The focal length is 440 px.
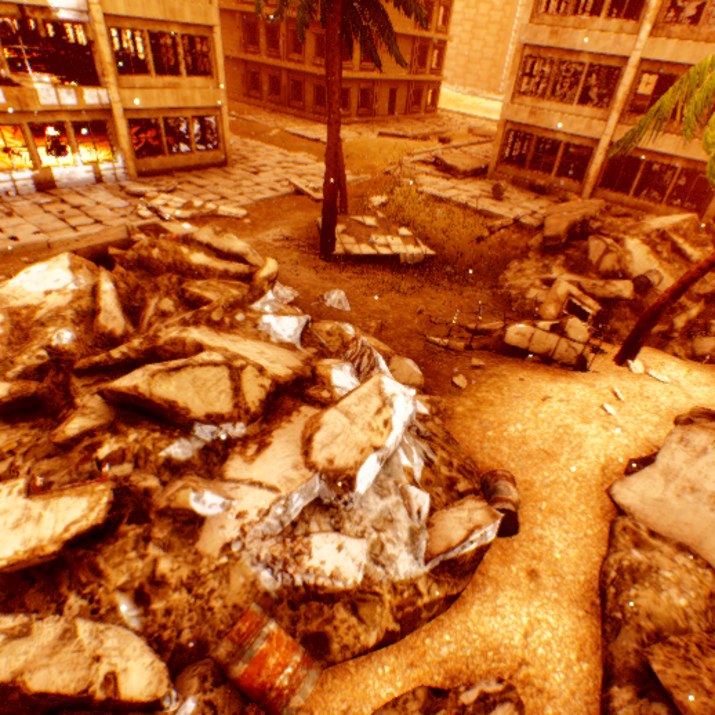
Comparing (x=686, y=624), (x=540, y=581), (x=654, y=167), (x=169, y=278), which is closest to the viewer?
(x=686, y=624)

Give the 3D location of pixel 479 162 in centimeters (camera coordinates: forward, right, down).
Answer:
(2375, 671, -1062)

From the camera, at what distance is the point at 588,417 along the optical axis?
8.08 metres

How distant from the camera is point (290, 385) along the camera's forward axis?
23.9ft

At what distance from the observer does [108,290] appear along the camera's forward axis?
8.26 m

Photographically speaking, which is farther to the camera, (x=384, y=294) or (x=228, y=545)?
(x=384, y=294)

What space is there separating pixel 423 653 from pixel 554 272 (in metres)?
12.3

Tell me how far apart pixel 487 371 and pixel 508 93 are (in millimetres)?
17440

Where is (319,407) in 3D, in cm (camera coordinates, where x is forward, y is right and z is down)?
(664, -54, 75)

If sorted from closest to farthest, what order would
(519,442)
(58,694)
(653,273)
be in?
1. (58,694)
2. (519,442)
3. (653,273)

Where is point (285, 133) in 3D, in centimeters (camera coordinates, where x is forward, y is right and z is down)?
(3060, -478, -1516)

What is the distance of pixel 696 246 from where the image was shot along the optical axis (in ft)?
47.0

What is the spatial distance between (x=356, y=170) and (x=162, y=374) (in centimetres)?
2178

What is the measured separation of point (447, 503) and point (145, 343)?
4979 millimetres

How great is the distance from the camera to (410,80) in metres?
38.6

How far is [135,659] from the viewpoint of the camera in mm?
3788

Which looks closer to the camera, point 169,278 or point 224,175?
point 169,278

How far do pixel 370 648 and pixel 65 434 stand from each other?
14.4ft

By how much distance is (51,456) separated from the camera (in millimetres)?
5818

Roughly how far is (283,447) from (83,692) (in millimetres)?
2959

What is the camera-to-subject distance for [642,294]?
1253cm

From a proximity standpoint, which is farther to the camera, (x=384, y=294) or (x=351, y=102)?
(x=351, y=102)

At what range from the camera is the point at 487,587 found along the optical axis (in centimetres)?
542
